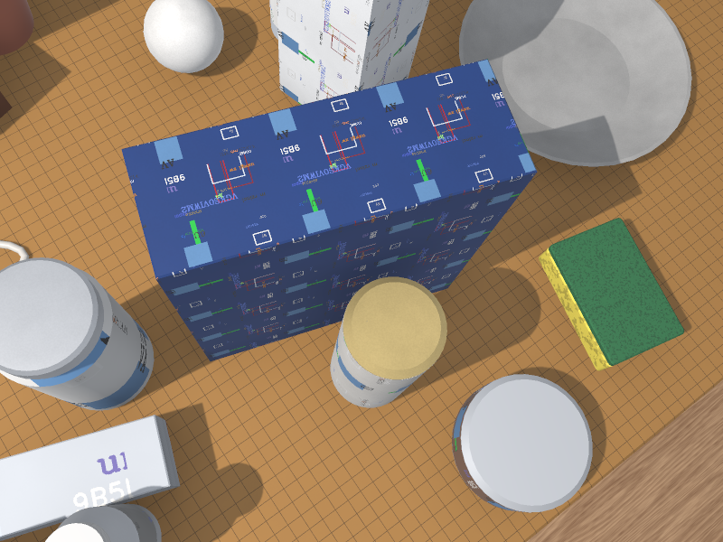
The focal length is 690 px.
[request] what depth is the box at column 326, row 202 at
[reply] 29.8 centimetres
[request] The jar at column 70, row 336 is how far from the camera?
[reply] 32.8 centimetres
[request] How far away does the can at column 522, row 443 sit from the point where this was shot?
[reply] 43.2 centimetres
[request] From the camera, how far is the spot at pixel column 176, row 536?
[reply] 43.1 centimetres
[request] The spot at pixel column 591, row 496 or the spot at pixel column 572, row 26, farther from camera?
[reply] the spot at pixel column 591, row 496
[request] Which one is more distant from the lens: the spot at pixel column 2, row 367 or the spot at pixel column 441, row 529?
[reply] the spot at pixel column 441, row 529
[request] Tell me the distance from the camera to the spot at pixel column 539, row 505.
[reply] 42.2 centimetres
